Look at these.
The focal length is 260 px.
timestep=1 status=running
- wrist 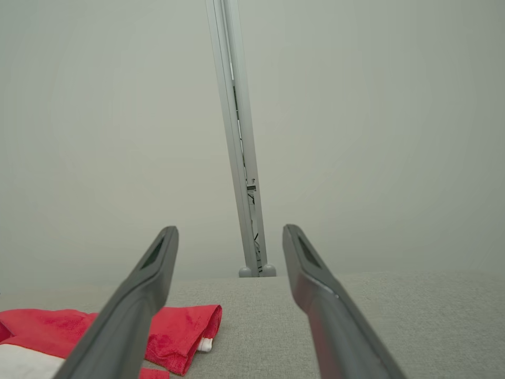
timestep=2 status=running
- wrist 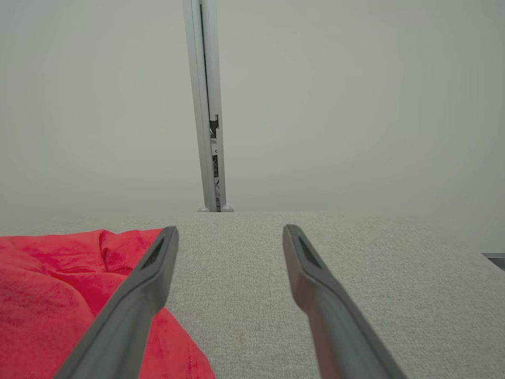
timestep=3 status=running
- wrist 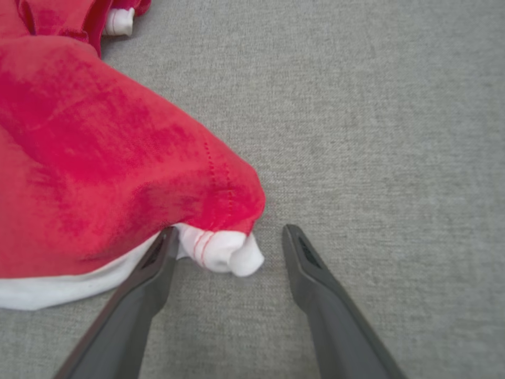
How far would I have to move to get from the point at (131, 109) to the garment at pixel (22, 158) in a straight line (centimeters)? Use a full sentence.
Between the point at (131, 109) and the garment at pixel (22, 158), the distance is 5.1 cm.

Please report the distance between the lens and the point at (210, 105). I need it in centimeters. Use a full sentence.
The point at (210, 105) appears at a camera distance of 12.4 cm.

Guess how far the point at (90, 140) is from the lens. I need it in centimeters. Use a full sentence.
The depth of the point at (90, 140) is 10.4 cm.

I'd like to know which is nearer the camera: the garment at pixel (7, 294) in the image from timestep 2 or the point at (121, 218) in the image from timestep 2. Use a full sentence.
Checking the garment at pixel (7, 294) in the image from timestep 2 against the point at (121, 218) in the image from timestep 2, the one with less depth is the garment at pixel (7, 294) in the image from timestep 2.

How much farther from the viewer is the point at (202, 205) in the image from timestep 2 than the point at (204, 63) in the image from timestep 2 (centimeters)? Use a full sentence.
How much farther the point at (202, 205) in the image from timestep 2 is than the point at (204, 63) in the image from timestep 2 from the camera: 12.7 cm.

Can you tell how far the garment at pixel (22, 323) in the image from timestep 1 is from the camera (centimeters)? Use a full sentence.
The camera sees the garment at pixel (22, 323) in the image from timestep 1 at a depth of 23.1 cm.

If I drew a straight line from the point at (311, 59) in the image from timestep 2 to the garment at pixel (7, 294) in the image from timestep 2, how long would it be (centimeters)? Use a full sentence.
The straight-line distance between the point at (311, 59) in the image from timestep 2 and the garment at pixel (7, 294) in the image from timestep 2 is 67.7 cm.

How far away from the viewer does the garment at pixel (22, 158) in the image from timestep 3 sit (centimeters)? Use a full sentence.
The garment at pixel (22, 158) in the image from timestep 3 is at a depth of 9.9 cm.

